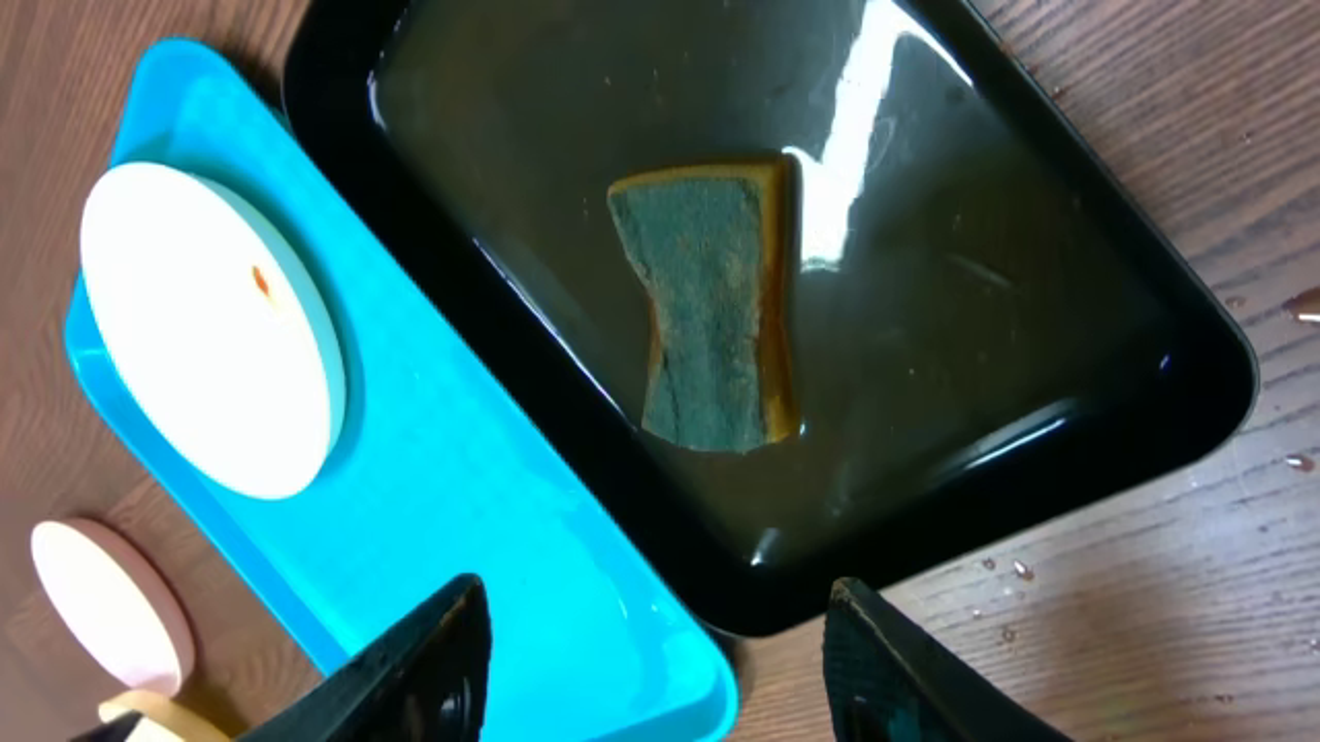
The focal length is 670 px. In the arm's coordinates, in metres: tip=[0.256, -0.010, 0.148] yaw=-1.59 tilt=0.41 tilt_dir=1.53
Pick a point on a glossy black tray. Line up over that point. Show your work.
Glossy black tray: pixel (1057, 382)
Spot straight below the gripper: (836, 304)
Error right in the image ≈ 0.068 m
Error up in the image ≈ -0.015 m
Image right, in the arm's axes = (cos(yaw), sin(yaw)) = (cos(-1.59), sin(-1.59)) = (-0.019, -1.000)
Image up, in the arm's axes = (-sin(yaw), cos(yaw)) = (1.000, -0.019)
Move = error right · image right + error up · image up = 0.068 · (-0.019, -1.000) + (-0.015) · (1.000, -0.019) = (-0.016, -0.068) m
New position = tip + move = (0.256, -0.010) + (-0.016, -0.068) = (0.240, -0.078) m
Length of the move = √((-0.016)² + (-0.068)²) = 0.070 m
Lined up already (within 0.02 m)? 0.070 ≥ 0.02, so no
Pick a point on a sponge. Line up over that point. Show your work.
Sponge: pixel (698, 215)
Spot straight below the gripper: (836, 304)
Error right in the image ≈ -0.042 m
Error up in the image ≈ 0.029 m
Image right, in the arm's axes = (cos(yaw), sin(yaw)) = (cos(-1.59), sin(-1.59)) = (-0.019, -1.000)
Image up, in the arm's axes = (-sin(yaw), cos(yaw)) = (1.000, -0.019)
Move = error right · image right + error up · image up = -0.042 · (-0.019, -1.000) + 0.029 · (1.000, -0.019) = (0.030, 0.041) m
New position = tip + move = (0.256, -0.010) + (0.030, 0.041) = (0.286, 0.031) m
Length of the move = √(0.030² + 0.041²) = 0.051 m
Lined up already (within 0.02 m)? 0.051 ≥ 0.02, so no
